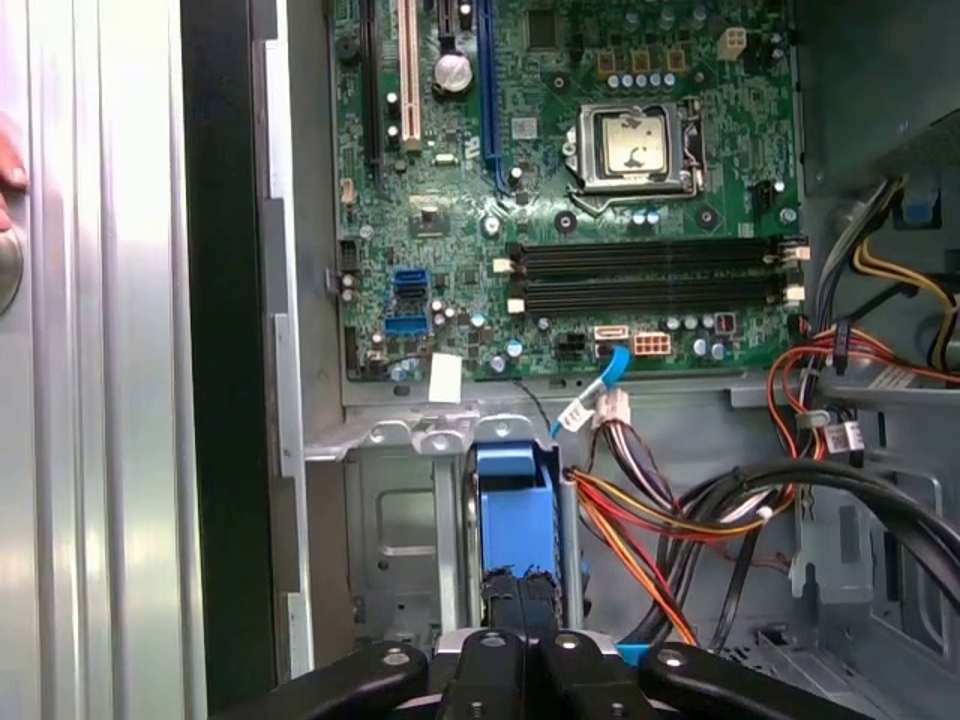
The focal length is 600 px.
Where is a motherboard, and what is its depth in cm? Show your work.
Pixel: (567, 180)
Edge pixels: (337, 191), (799, 181)
Apparent size = sqrt((799 - 337)^2 + (191 - 181)^2) = 462 px
True size: about 24.4 cm
Depth = focal length * true size / apparent size = 600 * 24.4 / 462 = 31.7 cm
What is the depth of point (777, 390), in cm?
31.3
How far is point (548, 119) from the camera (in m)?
0.312
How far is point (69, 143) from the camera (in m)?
0.332
